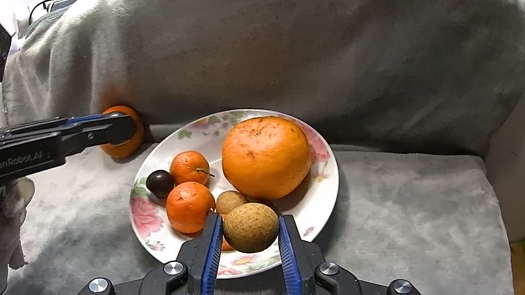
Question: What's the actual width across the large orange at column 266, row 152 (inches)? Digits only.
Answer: 2.7

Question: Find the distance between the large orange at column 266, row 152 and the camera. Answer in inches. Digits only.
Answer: 6.8

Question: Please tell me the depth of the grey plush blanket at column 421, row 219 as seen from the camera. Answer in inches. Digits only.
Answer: 6.5

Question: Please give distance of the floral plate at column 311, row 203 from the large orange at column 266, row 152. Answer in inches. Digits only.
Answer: 2.1

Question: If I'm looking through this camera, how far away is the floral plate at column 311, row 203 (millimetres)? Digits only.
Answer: 182

